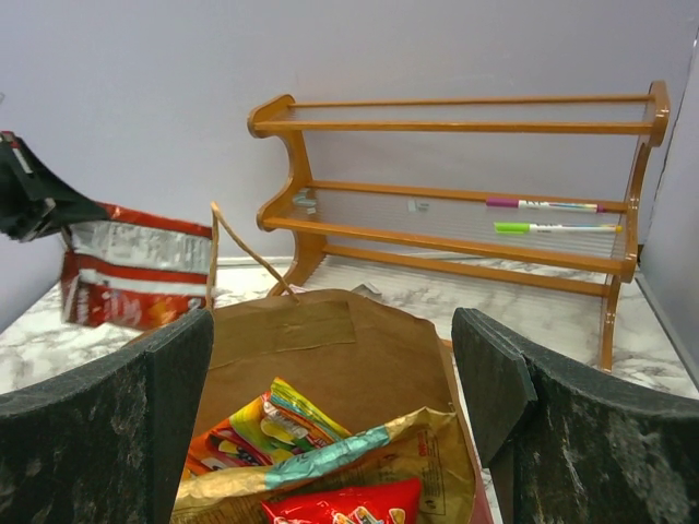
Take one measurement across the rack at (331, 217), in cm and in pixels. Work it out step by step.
True span ~ 49.1 cm
Edges: (288, 148), (637, 226)
Span in pixels = sqrt((637 - 288)**2 + (226 - 148)**2) = 358 px
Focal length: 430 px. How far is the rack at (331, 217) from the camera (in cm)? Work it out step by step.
Distance from the camera = focal length * true span / span in pixels = 430 * 49.1 / 358 = 59.0 cm
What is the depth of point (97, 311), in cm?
49.8
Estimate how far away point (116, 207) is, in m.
0.520
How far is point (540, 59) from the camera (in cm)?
58.2
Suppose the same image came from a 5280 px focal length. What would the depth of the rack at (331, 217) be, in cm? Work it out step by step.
Distance from the camera = focal length * true span / span in pixels = 5280 * 49.1 / 358 = 724.2 cm
